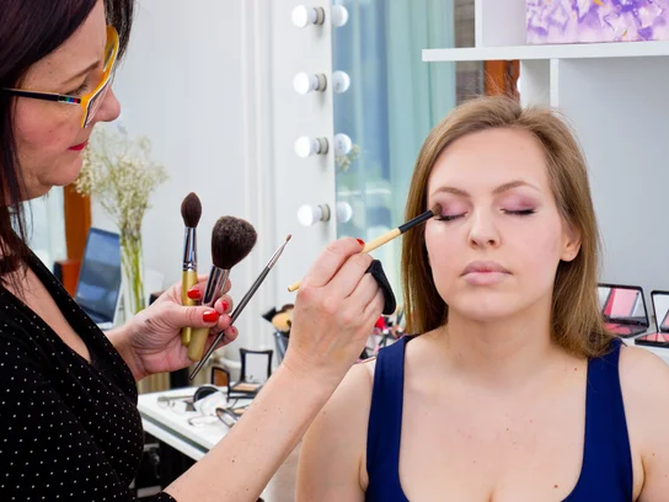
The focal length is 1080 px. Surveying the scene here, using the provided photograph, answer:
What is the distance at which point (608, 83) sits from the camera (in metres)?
1.59

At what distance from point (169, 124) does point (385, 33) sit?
103 cm

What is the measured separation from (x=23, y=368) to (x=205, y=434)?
4.32 ft

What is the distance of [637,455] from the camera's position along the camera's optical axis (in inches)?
45.6

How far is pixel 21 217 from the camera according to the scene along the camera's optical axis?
1.01 metres

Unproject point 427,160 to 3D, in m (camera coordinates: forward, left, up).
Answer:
(1.27, -0.11, 0.11)

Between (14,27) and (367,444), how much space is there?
61 cm

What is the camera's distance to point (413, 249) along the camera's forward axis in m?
1.33

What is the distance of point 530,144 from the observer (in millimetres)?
1232

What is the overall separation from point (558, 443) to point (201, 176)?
205 centimetres

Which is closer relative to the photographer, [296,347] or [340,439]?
[296,347]

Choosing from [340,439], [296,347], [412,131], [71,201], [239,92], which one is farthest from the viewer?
[71,201]

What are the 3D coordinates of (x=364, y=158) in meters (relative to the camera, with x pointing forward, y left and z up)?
(2.52, -0.07, 0.22)

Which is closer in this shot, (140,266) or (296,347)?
(296,347)

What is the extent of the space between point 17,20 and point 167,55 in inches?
94.1

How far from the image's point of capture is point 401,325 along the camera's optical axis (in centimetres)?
219

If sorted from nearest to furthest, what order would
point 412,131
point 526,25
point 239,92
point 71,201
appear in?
point 526,25, point 412,131, point 239,92, point 71,201

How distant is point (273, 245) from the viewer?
2.84 metres

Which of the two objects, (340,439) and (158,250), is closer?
(340,439)

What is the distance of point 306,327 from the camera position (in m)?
1.03

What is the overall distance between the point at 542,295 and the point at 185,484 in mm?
477

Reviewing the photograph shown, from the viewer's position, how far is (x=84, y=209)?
150 inches

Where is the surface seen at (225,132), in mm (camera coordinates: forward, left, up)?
(2959, 298, 324)
